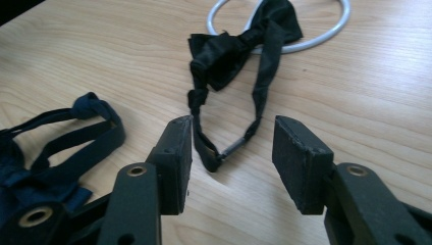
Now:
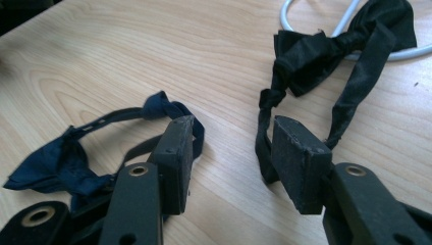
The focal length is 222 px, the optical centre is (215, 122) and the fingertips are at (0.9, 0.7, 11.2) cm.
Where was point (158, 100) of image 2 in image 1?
[86, 100]
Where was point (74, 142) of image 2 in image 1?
[10, 143]
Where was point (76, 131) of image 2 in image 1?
[5, 132]
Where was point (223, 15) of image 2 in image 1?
[160, 23]
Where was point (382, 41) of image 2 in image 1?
[275, 35]
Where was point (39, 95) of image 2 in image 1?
out of view
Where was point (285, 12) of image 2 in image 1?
[212, 17]
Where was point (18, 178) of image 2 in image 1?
out of view
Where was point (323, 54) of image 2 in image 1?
[229, 51]
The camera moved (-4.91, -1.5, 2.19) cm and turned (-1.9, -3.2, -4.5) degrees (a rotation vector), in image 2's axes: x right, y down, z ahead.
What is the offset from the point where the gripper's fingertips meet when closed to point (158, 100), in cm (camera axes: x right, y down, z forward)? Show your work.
Same point in image 1: (86, 100)
Lens distortion: small
Corrected for the turn = (86, 100) rotated by (1.9, 3.2, 4.5) degrees = (104, 84)
Disparity in x = 104 − 158 = -54 px
Pixels from centre = 104 − 215 = -111 px
Depth = (focal length × move right − pixels from centre × move ahead) / disparity = (222 × (-4.91) − (-111) × 2.19) / (-54) = (-1090.02 − (-243.09)) / (-54) = -846.93 / (-54) = 15.7 cm
Right of the camera = (x − centre x) × depth / focal length = (158 − 215) × 15.7 / 222 = -4.0 cm
Down from the camera = (y − centre y) × depth / focal length = (100 − 122) × 15.7 / 222 = -1.6 cm
From the fingertips = (right, down, depth) − fingertips = (-4.0, -1.6, 15.7) − (0.9, 0.7, 11.2) = (-4.9, -2.3, 4.5) cm
If I closed now, would that point be between the fingertips? no
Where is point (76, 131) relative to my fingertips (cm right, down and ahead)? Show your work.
Same point in image 1: (5, 132)
Lens distortion: small
Corrected for the turn = (5, 132) rotated by (1.9, 3.2, 4.5) degrees = (27, 109)
Disparity in x = 27 − 76 = -49 px
Pixels from centre = 27 − 215 = -188 px
Depth = (focal length × move right − pixels from centre × move ahead) / disparity = (222 × (-4.91) − (-188) × 2.19) / (-49) = (-1090.02 − (-411.72)) / (-49) = -678.3 / (-49) = 13.8 cm
Right of the camera = (x − centre x) × depth / focal length = (76 − 215) × 13.8 / 222 = -8.6 cm
Down from the camera = (y − centre y) × depth / focal length = (131 − 122) × 13.8 / 222 = 0.6 cm
From the fingertips = (right, down, depth) − fingertips = (-8.6, 0.6, 13.8) − (0.9, 0.7, 11.2) = (-9.5, -0.1, 2.6) cm
If I closed now, would that point be between the fingertips? no
